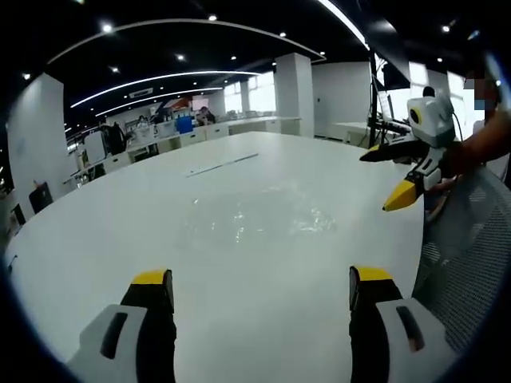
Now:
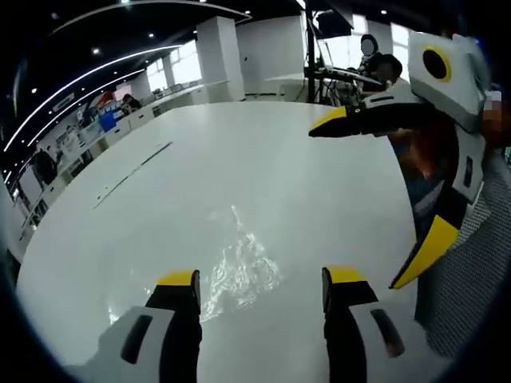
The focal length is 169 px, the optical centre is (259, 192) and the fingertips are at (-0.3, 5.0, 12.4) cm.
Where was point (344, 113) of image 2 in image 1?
[377, 148]
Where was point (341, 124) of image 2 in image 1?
[376, 155]
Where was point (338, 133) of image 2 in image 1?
[374, 160]
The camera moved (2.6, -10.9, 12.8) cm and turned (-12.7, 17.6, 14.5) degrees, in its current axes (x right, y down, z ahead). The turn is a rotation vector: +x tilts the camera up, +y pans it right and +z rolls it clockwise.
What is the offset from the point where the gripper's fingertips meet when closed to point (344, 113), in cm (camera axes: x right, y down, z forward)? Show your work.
In image 1: (377, 148)
Lens distortion: too large to triangulate
Depth ~ 14.3 cm
Right of the camera ~ 8.6 cm
Down from the camera ~ -8.0 cm
From the fingertips = (right, down, depth) - fingertips = (8.6, -8.0, 14.3) - (-0.3, 5.0, 12.4) = (8.9, -13.0, 1.9) cm
Would the fingertips close on that exact spot? no
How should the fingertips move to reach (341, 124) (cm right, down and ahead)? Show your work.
In image 1: (376, 155)
Lens distortion: too large to triangulate
Depth ~ 14.8 cm
Right of the camera ~ 8.3 cm
Down from the camera ~ -6.9 cm
From the fingertips = (right, down, depth) - fingertips = (8.3, -6.9, 14.8) - (-0.3, 5.0, 12.4) = (8.6, -11.9, 2.4) cm
Would the fingertips close on that exact spot? no
